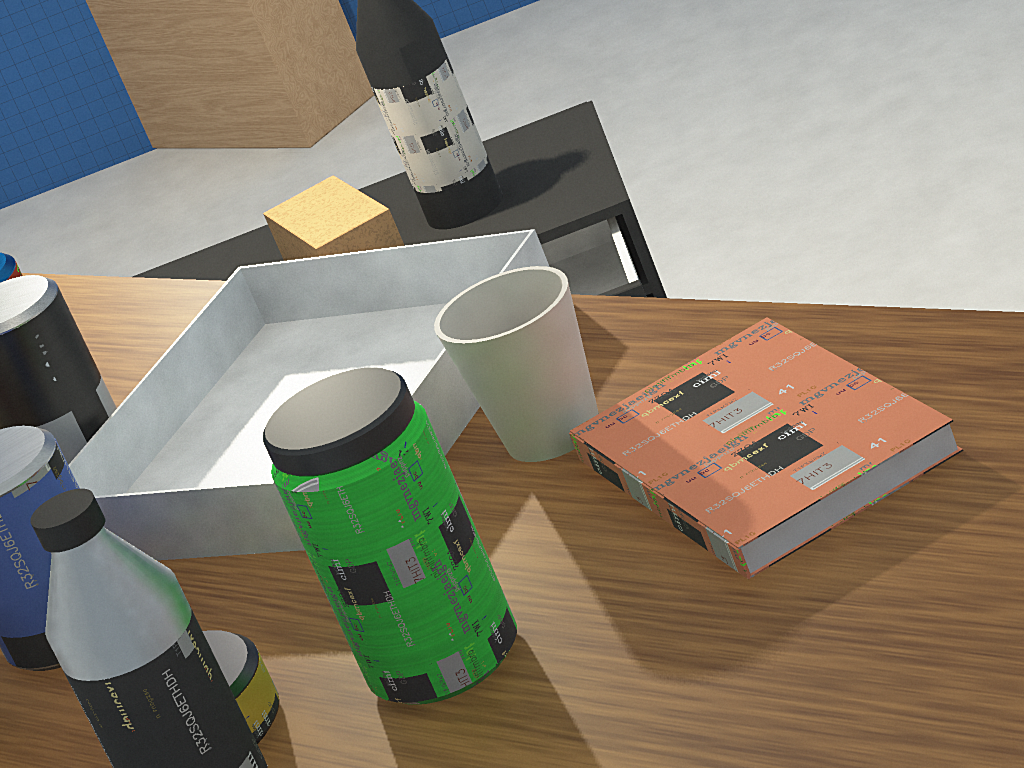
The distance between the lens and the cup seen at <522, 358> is 1.58 metres.
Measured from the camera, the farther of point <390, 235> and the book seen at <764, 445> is point <390, 235>.
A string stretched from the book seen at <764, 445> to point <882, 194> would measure 2.18 metres.
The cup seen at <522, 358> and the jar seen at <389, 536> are 0.20 metres apart.
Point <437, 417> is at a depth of 1.66 metres.
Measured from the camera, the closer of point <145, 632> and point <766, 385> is point <145, 632>.
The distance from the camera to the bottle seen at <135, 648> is 1.36 metres.
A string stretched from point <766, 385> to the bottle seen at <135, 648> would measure 0.38 metres.
